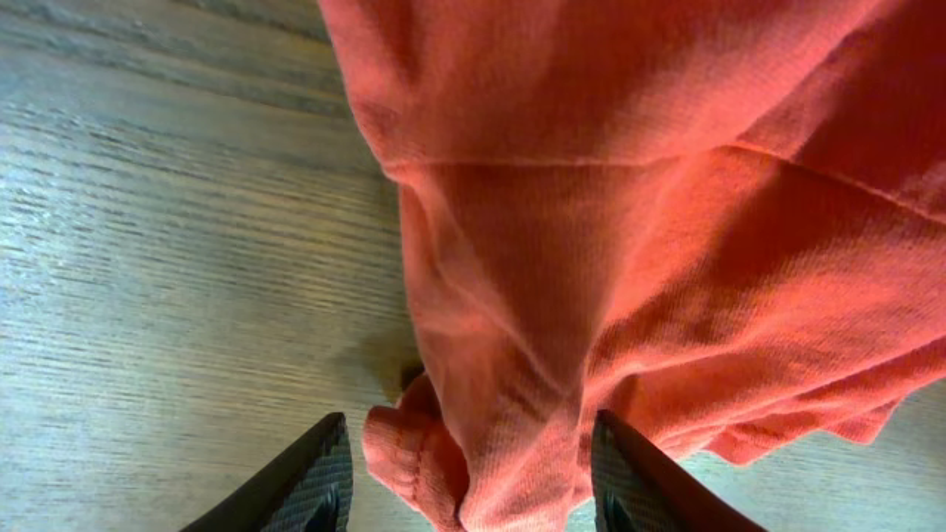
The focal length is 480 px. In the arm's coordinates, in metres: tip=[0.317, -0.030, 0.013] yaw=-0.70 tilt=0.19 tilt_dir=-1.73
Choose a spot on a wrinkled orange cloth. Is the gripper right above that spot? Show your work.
Wrinkled orange cloth: at (661, 160)
Where the gripper would land: (469, 437)
Error right in the picture ≈ 0.030 m
Error up in the picture ≈ 0.055 m
Picture right, in the arm's axes = (cos(yaw), sin(yaw)) = (cos(-0.70), sin(-0.70)) = (0.765, -0.644)
Picture up, in the arm's axes = (-sin(yaw), cos(yaw)) = (0.644, 0.765)
Move = error right · picture right + error up · picture up = 0.030 · (0.765, -0.644) + 0.055 · (0.644, 0.765) = (0.058, 0.023) m
Target = tip + move = (0.317, -0.030) + (0.058, 0.023) = (0.375, -0.007) m
Length of the move = √(0.058² + 0.023²) = 0.062 m
Lined up (within 0.02 m)? 0.062 ≥ 0.02, so no
